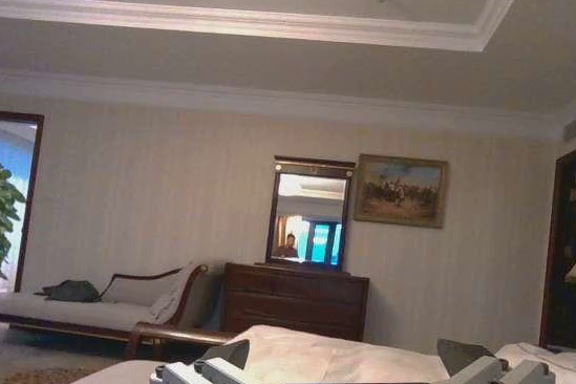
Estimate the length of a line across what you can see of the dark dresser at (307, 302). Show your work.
Real size ≈ 110.3 cm
Opposite edges: (225, 297), (365, 306)
Size in pixels = √((365 - 225)² + (306 - 297)²) = 140 px
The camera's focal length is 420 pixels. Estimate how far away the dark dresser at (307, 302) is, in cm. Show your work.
Distance from the camera = focal length × real size / size in pixels = 420 × 110.3 / 140 = 330.9 cm
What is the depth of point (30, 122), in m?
3.99
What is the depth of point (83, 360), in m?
3.10
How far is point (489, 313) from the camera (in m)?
3.61
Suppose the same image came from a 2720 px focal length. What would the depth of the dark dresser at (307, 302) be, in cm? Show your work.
Distance from the camera = focal length × real size / size in pixels = 2720 × 110.3 / 140 = 2143.0 cm
